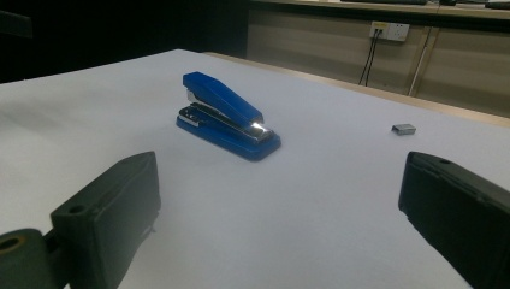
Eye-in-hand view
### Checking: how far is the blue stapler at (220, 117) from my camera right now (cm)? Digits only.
29.7

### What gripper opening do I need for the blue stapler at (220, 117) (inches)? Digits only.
2.3

